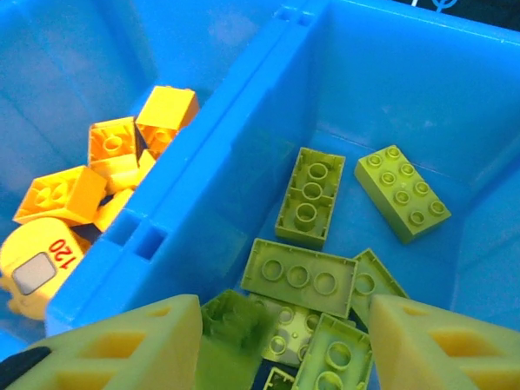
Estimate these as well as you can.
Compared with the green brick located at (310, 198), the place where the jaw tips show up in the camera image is lower.
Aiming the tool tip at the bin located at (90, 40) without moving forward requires 13.2 centimeters to the left and 5.9 centimeters up.
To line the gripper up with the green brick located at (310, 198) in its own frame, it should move 1.7 centimeters to the right and 3.1 centimeters down.
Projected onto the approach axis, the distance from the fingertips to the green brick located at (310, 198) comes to 12.2 centimeters.
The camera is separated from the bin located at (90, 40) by 23.2 centimeters.
